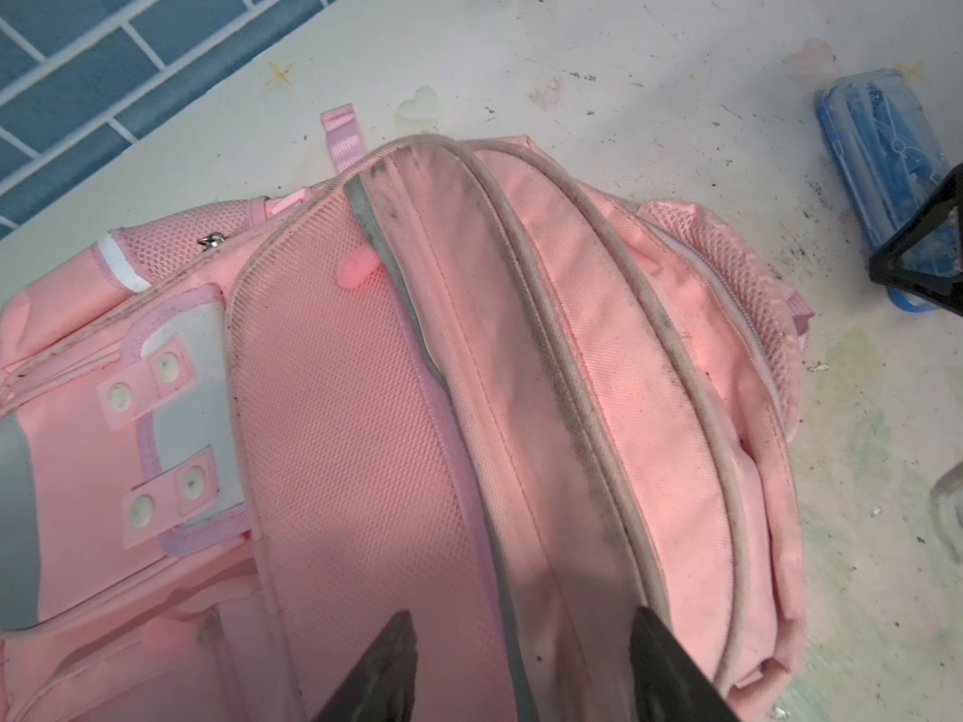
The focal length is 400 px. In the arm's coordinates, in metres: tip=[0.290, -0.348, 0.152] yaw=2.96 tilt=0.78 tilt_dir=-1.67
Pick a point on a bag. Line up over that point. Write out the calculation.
Bag: at (433, 387)
Where the gripper would land: (523, 607)
Gap right in the picture: about -0.034 m
Gap up in the picture: about 0.068 m
Picture right, in the arm's axes = (cos(yaw), sin(yaw)) = (cos(2.96), sin(2.96)) = (-0.984, 0.181)
Picture up, in the arm's axes = (-sin(yaw), cos(yaw)) = (-0.181, -0.984)
Move = gap right * picture right + gap up * picture up = -0.034 * (-0.984, 0.181) + 0.068 * (-0.181, -0.984) = (0.021, -0.073) m
Target = tip + move = (0.290, -0.348) + (0.021, -0.073) = (0.311, -0.421) m
Length of the move = sqrt(0.021^2 + (-0.073)^2) = 0.076 m
Lined up already (within 0.02 m)? 0.076 >= 0.02, so no
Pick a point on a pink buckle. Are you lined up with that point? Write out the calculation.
Pink buckle: at (180, 492)
Where the gripper would land: (523, 607)
Gap right in the picture: about -0.172 m
Gap up in the picture: about 0.038 m
Picture right, in the arm's axes = (cos(yaw), sin(yaw)) = (cos(2.96), sin(2.96)) = (-0.984, 0.181)
Picture up, in the arm's axes = (-sin(yaw), cos(yaw)) = (-0.181, -0.984)
Move = gap right * picture right + gap up * picture up = -0.172 * (-0.984, 0.181) + 0.038 * (-0.181, -0.984) = (0.162, -0.069) m
Target = tip + move = (0.290, -0.348) + (0.162, -0.069) = (0.452, -0.417) m
Length of the move = sqrt(0.162^2 + (-0.069)^2) = 0.176 m
Lined up (within 0.02 m)? 0.176 >= 0.02, so no
